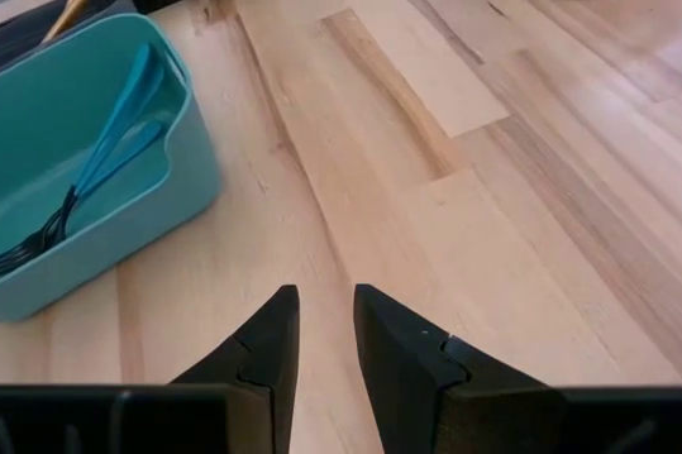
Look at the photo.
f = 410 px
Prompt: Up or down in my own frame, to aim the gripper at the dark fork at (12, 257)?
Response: down

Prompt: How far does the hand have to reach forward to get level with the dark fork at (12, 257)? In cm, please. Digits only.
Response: 16.0

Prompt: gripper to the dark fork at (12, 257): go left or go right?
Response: left

